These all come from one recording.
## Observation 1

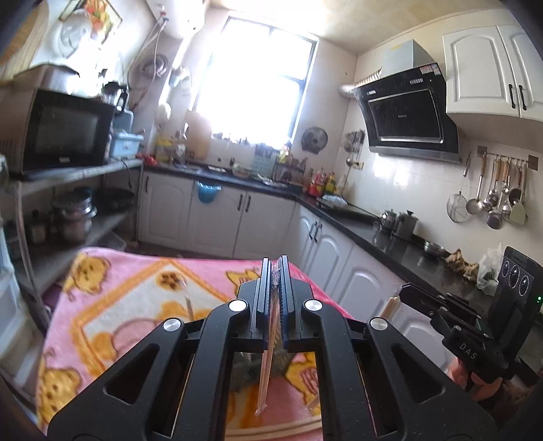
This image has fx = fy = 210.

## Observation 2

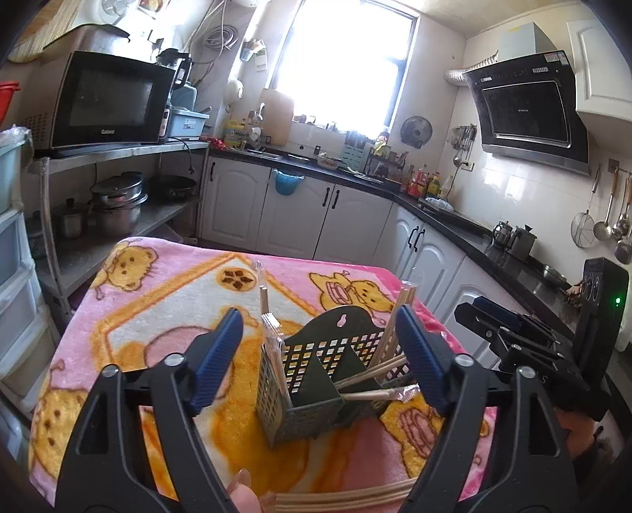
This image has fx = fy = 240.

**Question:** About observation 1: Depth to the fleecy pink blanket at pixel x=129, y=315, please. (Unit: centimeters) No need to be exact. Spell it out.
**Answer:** thirty-five centimetres

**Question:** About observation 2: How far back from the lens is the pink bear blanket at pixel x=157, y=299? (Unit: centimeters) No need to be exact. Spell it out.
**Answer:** thirty-seven centimetres

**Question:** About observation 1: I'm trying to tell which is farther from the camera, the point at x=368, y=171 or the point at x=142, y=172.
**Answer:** the point at x=368, y=171

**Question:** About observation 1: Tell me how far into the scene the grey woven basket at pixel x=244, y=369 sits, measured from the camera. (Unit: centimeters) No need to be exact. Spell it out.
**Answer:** twenty-five centimetres

